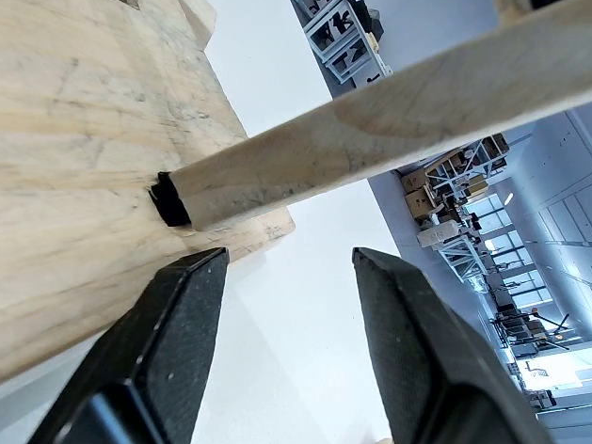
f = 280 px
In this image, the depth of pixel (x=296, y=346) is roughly 15.1 centimetres.
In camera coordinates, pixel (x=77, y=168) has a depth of 7.6 centimetres.
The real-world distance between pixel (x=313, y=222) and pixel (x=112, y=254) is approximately 16.7 centimetres.
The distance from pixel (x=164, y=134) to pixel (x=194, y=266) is 5.7 centimetres.
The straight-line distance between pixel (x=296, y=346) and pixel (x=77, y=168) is 12.5 centimetres.
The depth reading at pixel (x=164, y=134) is 10.7 centimetres.
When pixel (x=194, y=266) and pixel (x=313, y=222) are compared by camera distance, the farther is pixel (x=313, y=222).
